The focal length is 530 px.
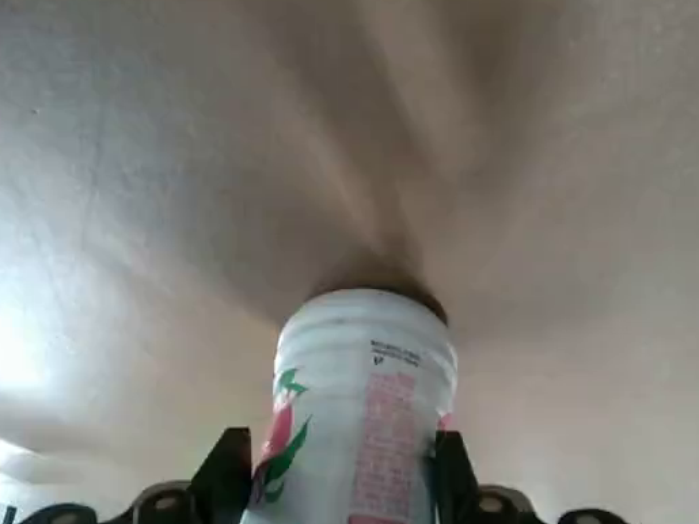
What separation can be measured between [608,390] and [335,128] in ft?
0.53

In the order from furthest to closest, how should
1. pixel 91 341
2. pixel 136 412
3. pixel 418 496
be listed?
pixel 136 412 → pixel 91 341 → pixel 418 496

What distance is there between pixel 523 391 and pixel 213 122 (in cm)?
16.7

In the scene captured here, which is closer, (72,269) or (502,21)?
(502,21)

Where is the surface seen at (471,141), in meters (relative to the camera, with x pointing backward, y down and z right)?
(-0.125, -0.029, 0.029)

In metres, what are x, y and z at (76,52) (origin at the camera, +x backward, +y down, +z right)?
(-0.123, -0.047, -0.062)

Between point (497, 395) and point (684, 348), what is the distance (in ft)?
0.26

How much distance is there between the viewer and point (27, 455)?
0.43m

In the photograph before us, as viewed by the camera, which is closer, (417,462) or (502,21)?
(502,21)

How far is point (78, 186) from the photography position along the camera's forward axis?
159 mm

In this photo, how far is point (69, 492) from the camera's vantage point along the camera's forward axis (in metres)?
0.54

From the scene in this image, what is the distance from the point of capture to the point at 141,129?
5.44 inches

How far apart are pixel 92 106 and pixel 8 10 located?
0.98 inches

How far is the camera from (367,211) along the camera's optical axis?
15.0 centimetres

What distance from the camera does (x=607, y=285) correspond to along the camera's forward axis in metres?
0.16

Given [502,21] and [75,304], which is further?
[75,304]

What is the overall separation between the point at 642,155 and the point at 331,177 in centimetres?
7.6

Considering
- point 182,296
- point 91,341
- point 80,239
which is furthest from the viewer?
point 91,341

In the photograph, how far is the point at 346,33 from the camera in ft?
0.36

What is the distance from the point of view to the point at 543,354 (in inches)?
7.73

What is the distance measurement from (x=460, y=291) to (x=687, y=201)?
0.228 feet

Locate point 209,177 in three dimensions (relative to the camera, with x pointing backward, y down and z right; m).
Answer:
(-0.148, -0.023, -0.038)

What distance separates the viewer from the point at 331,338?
6.07 inches
